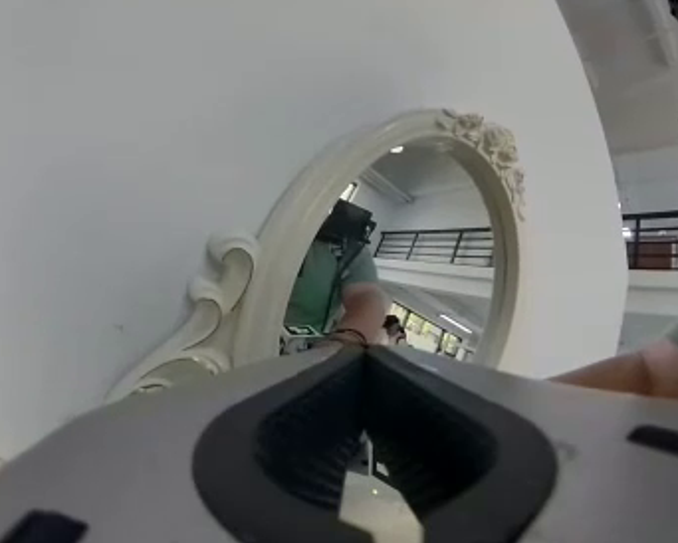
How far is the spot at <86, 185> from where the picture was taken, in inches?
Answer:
10 in
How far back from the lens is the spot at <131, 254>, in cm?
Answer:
30 cm
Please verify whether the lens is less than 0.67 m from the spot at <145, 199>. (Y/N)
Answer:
Y
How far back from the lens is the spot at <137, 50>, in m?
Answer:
0.25 m
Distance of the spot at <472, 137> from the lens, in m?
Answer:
0.46 m
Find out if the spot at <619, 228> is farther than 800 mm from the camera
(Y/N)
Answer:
Y
